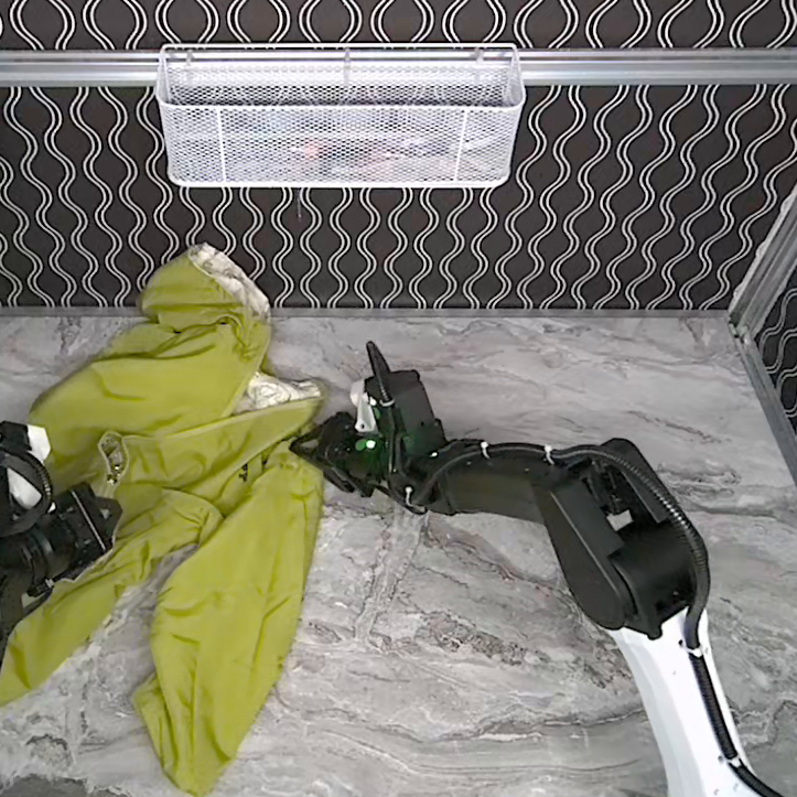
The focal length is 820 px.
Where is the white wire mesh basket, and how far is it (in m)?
(441, 127), 0.960 m
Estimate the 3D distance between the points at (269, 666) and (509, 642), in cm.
26.8
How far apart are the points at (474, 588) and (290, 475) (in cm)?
25.6
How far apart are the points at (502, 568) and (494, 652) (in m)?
0.105
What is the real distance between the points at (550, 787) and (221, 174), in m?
0.731
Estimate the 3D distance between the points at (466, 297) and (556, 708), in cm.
61.5
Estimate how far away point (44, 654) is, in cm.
89.4
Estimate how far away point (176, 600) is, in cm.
87.9
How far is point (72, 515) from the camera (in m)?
0.716
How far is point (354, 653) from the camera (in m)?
0.904
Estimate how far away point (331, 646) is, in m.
0.904
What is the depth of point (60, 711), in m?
0.864
